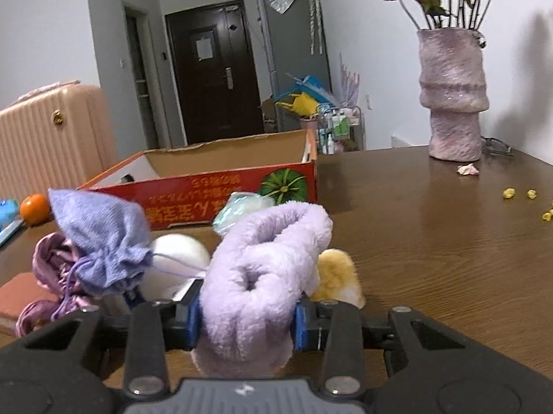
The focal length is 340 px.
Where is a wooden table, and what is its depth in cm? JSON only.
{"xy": [446, 266], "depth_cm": 25.7}
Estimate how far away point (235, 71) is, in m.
4.559
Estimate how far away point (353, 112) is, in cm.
193.9
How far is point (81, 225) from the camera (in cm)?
22.2
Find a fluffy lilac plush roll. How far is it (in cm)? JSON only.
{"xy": [268, 270], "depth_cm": 11.7}
